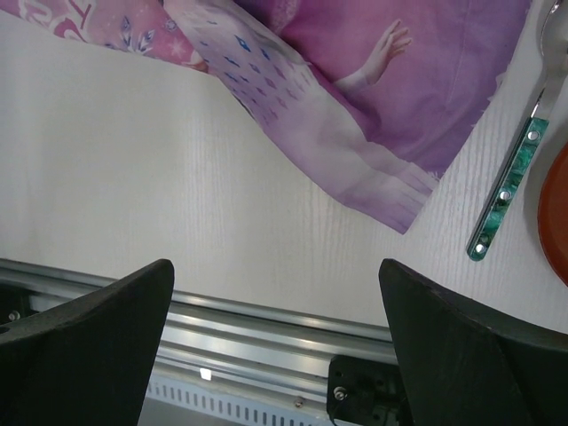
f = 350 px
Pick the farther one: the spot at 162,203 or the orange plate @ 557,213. The spot at 162,203.
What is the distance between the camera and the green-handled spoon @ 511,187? 25.9 cm.
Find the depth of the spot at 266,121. 28.7 cm.
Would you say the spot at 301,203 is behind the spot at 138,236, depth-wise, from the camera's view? No.
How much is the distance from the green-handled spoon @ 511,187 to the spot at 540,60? 9.0 cm.
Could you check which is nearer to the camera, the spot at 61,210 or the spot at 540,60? The spot at 540,60.
